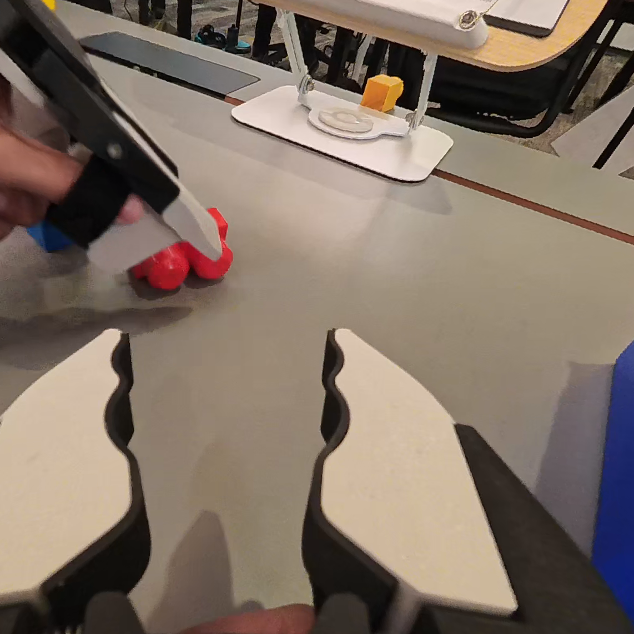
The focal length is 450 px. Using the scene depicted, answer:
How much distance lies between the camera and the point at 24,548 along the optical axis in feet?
0.18

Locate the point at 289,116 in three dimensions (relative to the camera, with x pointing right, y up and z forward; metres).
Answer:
(-0.043, 0.225, 0.542)

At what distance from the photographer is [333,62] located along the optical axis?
2.53m

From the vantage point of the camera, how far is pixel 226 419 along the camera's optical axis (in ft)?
0.71

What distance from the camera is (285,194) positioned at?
0.41m

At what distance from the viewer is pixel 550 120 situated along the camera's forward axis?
173.7 cm

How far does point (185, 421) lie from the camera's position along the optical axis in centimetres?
21.0

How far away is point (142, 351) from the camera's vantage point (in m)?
0.24

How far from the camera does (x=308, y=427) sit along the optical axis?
229 millimetres

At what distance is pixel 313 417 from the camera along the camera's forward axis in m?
0.23

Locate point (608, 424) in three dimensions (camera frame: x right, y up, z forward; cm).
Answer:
(15.6, -6.3, 28.3)

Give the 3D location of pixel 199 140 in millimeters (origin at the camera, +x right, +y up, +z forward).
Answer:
(-126, 175, 457)
